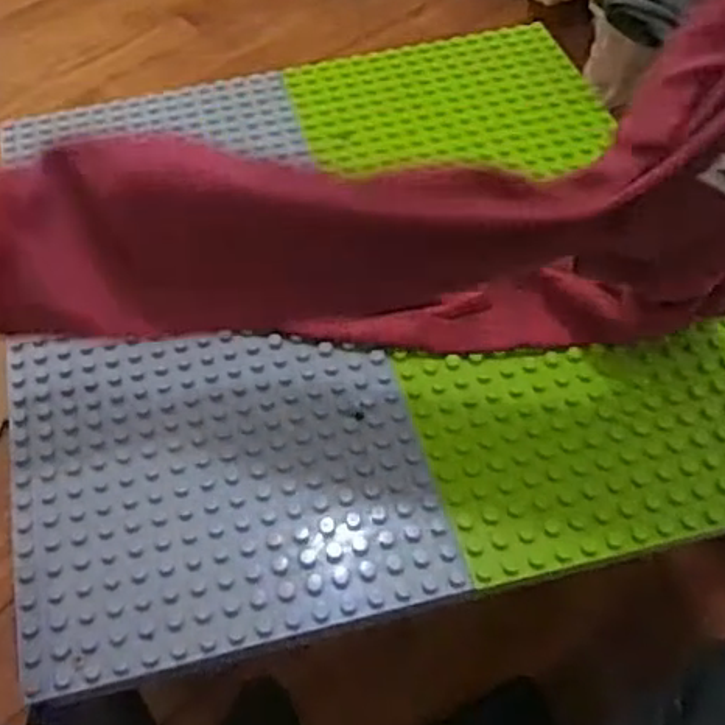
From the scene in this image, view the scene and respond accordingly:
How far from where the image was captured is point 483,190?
1.617 feet

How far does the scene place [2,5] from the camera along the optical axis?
1.415m

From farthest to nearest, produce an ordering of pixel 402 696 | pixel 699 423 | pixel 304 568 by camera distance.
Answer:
pixel 402 696
pixel 699 423
pixel 304 568

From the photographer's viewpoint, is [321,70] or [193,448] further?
[321,70]

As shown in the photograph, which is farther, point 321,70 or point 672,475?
point 321,70

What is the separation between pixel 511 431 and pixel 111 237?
0.907 feet

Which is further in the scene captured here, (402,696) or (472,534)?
(402,696)

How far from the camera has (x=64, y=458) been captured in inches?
23.10

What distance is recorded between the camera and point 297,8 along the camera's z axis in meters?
1.464

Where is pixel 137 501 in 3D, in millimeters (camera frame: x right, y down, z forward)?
(-138, 85, 570)

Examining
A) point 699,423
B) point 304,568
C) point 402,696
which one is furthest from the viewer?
point 402,696

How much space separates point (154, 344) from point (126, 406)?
0.054 m

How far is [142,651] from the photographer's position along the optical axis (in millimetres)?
520

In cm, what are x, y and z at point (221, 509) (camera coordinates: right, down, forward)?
(-8.6, 8.8, 56.7)

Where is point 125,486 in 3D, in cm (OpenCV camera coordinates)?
(-14.8, 7.6, 57.7)

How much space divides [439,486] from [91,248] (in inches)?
10.00

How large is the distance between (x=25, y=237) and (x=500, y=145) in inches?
16.12

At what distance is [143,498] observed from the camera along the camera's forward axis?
0.571m

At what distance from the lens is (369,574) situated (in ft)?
1.809

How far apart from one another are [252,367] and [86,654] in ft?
0.687

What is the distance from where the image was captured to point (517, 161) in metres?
0.751

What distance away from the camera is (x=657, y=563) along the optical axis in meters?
0.902

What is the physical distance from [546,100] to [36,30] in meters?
0.941
